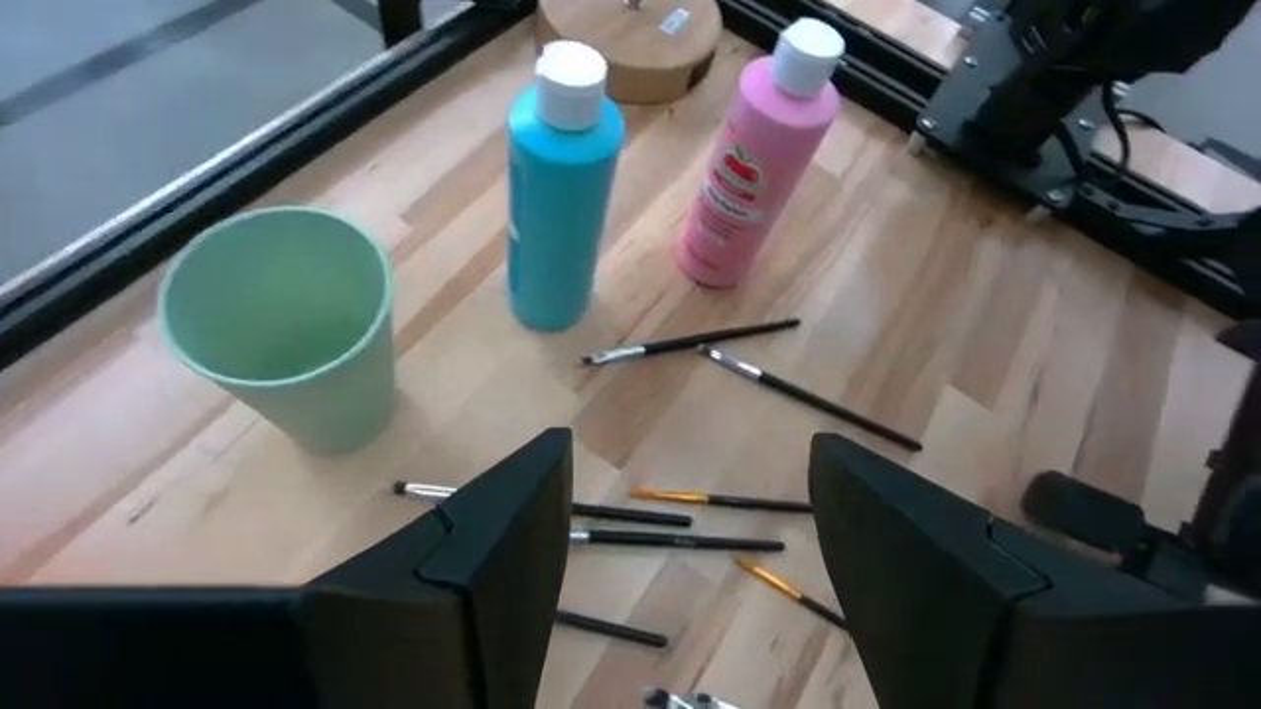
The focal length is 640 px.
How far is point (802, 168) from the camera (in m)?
0.33
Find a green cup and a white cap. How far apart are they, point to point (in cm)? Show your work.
Green cup: at (278, 286), depth ≈ 28.1 cm
White cap: at (812, 42), depth ≈ 27.9 cm
Offset across the image ≈ 25.9 cm
Depth offset = 28.1 − 27.9 = 0.2 cm
Straight-line distance = √(offset across the image² + depth offset²) = √(25.9² + 0.2²) = 25.9 cm
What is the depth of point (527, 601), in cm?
7.9
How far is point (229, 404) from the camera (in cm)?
32.4
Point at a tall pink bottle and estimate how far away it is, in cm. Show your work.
Location: (785, 107)
Opposite edges: (723, 131), (800, 175)
Apparent size = √((800 − 723)² + (175 − 131)²) = 89 px
Actual size ≈ 4.5 cm
Distance = focal length × actual size / apparent size = 640 × 4.5 / 89 = 32.4 cm
